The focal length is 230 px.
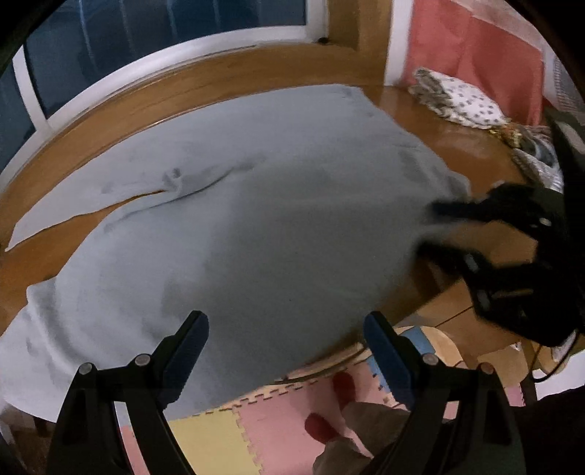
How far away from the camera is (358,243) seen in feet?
0.567

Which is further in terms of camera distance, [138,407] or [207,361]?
[207,361]

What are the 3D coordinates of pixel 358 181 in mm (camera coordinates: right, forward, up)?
(69, 205, 68)

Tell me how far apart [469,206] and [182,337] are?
219 millimetres

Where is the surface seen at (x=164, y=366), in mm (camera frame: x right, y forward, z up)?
(-46, 67, -44)

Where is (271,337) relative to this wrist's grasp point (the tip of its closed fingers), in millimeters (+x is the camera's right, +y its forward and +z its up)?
(-11, 11, -23)

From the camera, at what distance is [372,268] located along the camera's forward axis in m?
0.161

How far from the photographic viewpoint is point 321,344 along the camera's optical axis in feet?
0.453

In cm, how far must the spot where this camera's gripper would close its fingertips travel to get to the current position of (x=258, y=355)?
4.0

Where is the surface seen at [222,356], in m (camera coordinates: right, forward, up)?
(-0.044, 0.135, -0.072)

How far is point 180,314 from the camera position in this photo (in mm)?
152

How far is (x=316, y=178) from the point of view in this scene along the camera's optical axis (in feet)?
0.700

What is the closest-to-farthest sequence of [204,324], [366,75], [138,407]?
[138,407] < [204,324] < [366,75]

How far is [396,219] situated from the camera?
0.179 m

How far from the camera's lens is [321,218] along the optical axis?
187 mm

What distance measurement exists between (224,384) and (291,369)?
0.046 meters

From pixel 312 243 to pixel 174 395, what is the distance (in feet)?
0.465

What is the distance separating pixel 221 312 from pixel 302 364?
66 mm

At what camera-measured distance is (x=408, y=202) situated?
187 millimetres

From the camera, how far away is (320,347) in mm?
137

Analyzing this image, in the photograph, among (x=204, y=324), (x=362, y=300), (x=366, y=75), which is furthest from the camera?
(x=366, y=75)

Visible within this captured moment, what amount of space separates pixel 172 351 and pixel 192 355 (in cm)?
1.6

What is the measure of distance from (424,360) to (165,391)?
0.097 m

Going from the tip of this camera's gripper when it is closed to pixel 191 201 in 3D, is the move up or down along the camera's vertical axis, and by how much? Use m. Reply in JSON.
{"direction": "up", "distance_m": 0.084}

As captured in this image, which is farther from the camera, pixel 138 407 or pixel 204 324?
pixel 204 324

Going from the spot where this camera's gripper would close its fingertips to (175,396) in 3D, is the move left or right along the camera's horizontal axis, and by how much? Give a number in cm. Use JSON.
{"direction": "left", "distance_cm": 4.4}
